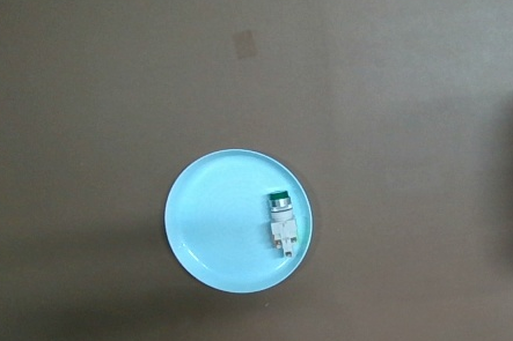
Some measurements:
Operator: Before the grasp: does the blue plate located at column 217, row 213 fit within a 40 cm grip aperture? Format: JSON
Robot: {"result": true}
